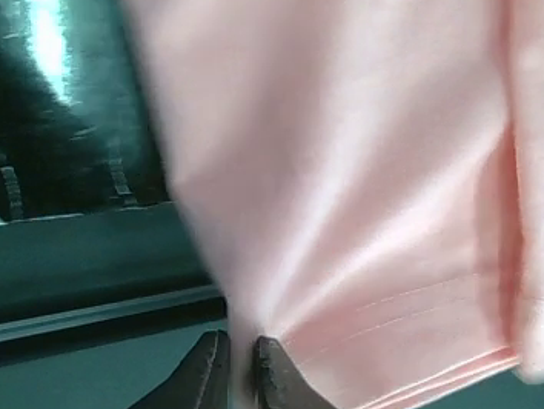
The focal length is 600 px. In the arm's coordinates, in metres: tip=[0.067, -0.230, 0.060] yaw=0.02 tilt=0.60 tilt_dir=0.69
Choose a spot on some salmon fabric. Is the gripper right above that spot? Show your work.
Salmon fabric: pixel (449, 119)
Going straight down, the gripper lands at: (166, 270)
Error right in the image ≈ 0.086 m
Error up in the image ≈ 0.043 m
Image right, in the arm's axes = (cos(yaw), sin(yaw)) = (cos(0.02), sin(0.02)) = (1.000, 0.020)
Image up, in the arm's axes = (-sin(yaw), cos(yaw)) = (-0.020, 1.000)
Move = error right · image right + error up · image up = 0.086 · (1.000, 0.020) + 0.043 · (-0.020, 1.000) = (0.085, 0.045) m
Goal = tip + move = (0.067, -0.230) + (0.085, 0.045) = (0.152, -0.185) m
Length of the move = √(0.085² + 0.045²) = 0.096 m
Lined up (within 0.02 m)? 0.096 ≥ 0.02, so no
